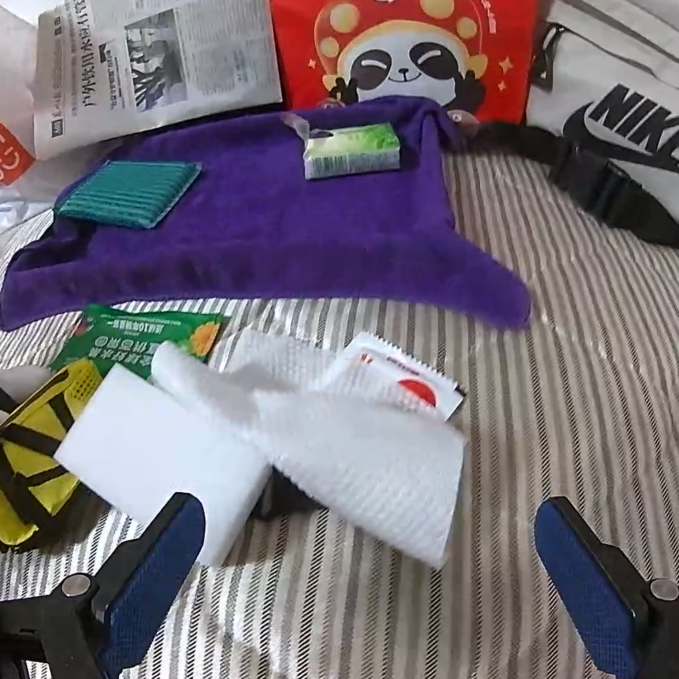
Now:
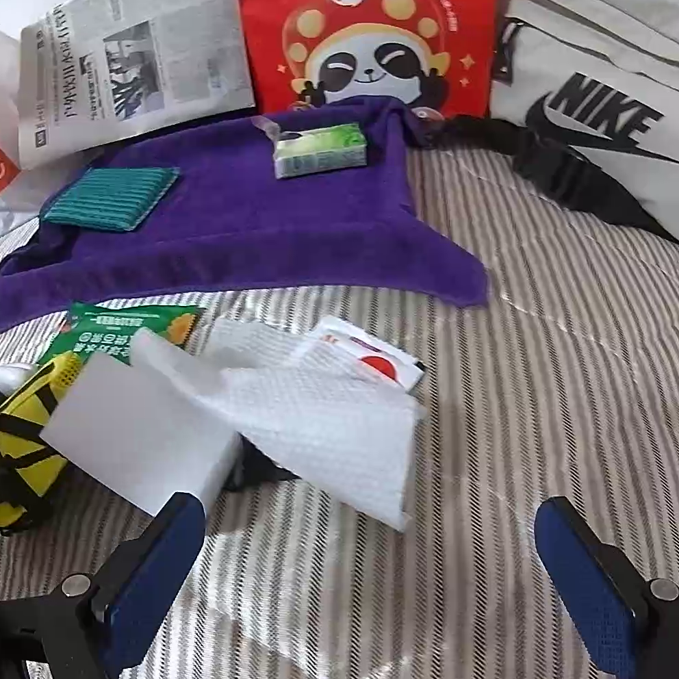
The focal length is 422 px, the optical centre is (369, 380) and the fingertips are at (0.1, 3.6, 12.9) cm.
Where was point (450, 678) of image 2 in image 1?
out of view
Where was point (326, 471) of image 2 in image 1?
[363, 508]
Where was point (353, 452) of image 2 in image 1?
[392, 487]
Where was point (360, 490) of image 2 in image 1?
[399, 529]
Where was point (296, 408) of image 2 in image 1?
[331, 436]
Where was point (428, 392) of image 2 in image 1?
[468, 420]
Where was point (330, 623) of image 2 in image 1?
[362, 660]
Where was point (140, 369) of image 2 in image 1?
[161, 388]
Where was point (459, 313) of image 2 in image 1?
[499, 335]
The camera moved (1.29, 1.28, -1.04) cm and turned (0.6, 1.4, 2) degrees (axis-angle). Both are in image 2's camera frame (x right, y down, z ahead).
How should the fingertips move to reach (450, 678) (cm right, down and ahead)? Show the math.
In image 1: out of view, so can't triangulate
Depth ≈ 12.8 cm
Right of the camera ≈ 3.0 cm
Down from the camera ≈ 11.2 cm
Offset = (right, down, depth) - fingertips = (3.0, 11.2, 12.8) - (0.1, 3.6, 12.9) = (2.9, 7.6, -0.1) cm
Between the fingers? no
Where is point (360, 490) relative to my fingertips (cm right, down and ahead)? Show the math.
In image 1: (399, 529)
Lens distortion: too large to triangulate
Depth ≈ 14.4 cm
Right of the camera = (x - centre x) * depth / focal length = (360 - 369) * 14.4 / 422 = -0.3 cm
Down from the camera = (y - centre y) * depth / focal length = (490 - 380) * 14.4 / 422 = 3.8 cm
Offset = (right, down, depth) - fingertips = (-0.3, 3.8, 14.4) - (0.1, 3.6, 12.9) = (-0.4, 0.2, 1.5) cm
Between the fingers? maybe
